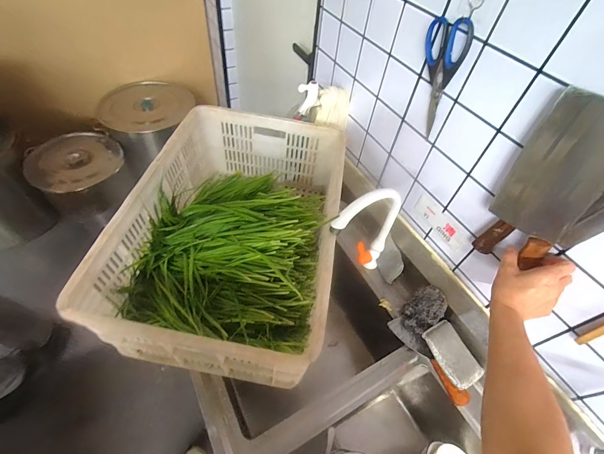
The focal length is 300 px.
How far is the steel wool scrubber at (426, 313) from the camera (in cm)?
70.0
